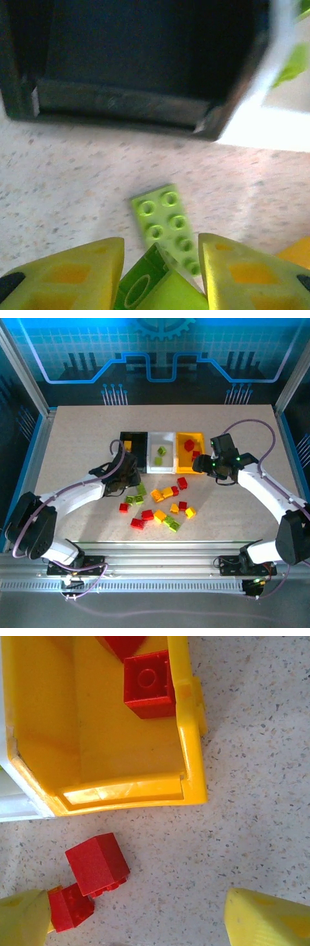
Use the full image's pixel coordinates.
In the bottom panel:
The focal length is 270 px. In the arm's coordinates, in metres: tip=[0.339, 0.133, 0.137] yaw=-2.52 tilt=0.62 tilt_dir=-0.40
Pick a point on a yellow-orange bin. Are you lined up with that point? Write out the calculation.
Yellow-orange bin: pixel (131, 790)
Where the gripper would land, going straight down: (191, 855)
Offset right in the picture ≈ -0.034 m
Offset up in the picture ≈ 0.049 m
Picture right, in the arm's axes = (cos(yaw), sin(yaw)) = (cos(-2.52), sin(-2.52)) = (-0.813, -0.582)
Picture up, in the arm's axes = (-sin(yaw), cos(yaw)) = (0.582, -0.813)
Move = offset right × picture right + offset up × picture up = -0.034 × (-0.813, -0.582) + 0.049 × (0.582, -0.813) = (0.056, -0.020) m
Goal = tip + move = (0.339, 0.133) + (0.056, -0.020) = (0.395, 0.113) m
Length of the move = √(0.056² + (-0.020)²) = 0.059 m
Lined up (within 0.02 m)? 0.059 ≥ 0.02, so no
